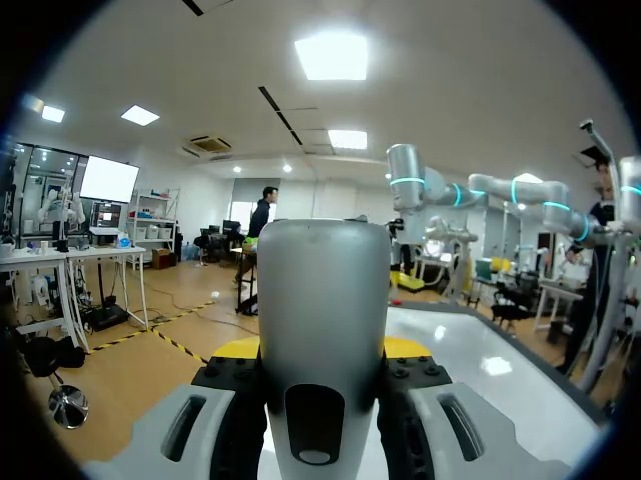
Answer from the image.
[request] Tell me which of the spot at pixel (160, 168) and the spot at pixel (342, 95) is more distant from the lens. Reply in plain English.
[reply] It would be the spot at pixel (160, 168).
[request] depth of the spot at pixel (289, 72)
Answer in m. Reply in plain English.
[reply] Close to 1.59m.
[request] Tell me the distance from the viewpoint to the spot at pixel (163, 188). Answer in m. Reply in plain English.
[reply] It's 3.59m away.
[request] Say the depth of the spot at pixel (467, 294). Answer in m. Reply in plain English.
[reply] I'd estimate 2.31m.
